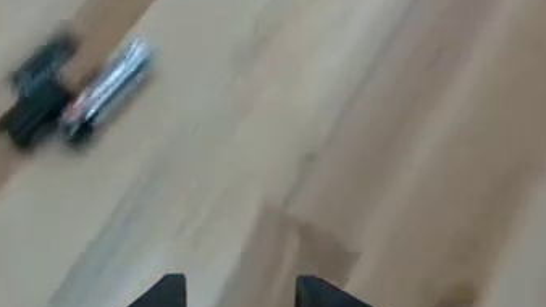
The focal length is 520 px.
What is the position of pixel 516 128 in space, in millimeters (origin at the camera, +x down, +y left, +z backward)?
(-9, -95, -226)

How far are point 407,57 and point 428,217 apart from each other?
2.82 inches

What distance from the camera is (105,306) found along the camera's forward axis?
0.581ft

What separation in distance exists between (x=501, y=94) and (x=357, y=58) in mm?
59

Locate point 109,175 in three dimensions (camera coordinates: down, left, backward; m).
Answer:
(0.008, 0.065, -0.200)

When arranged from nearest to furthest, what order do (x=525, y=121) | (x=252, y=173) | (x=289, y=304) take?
1. (x=289, y=304)
2. (x=252, y=173)
3. (x=525, y=121)

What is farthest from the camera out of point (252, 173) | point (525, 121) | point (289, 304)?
point (525, 121)

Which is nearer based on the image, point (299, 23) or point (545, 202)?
point (545, 202)

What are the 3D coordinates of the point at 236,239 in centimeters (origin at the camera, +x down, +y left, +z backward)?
(3.2, 1.4, -19.3)

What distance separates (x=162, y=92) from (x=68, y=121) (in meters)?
0.042

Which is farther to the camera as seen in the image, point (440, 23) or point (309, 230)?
point (440, 23)

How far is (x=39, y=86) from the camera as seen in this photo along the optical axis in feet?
0.657

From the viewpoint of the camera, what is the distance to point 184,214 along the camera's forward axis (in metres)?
0.196

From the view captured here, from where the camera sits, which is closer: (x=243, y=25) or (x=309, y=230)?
(x=309, y=230)

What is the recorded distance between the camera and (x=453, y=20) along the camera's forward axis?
0.248 metres

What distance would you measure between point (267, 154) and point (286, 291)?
0.055 metres

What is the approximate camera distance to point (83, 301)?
177 mm

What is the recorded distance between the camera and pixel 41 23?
0.749 feet

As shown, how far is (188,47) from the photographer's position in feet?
0.753

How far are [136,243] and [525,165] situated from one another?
0.153m

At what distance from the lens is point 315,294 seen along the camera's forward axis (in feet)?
0.307

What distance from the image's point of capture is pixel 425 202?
20.8cm

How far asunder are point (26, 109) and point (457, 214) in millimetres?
170
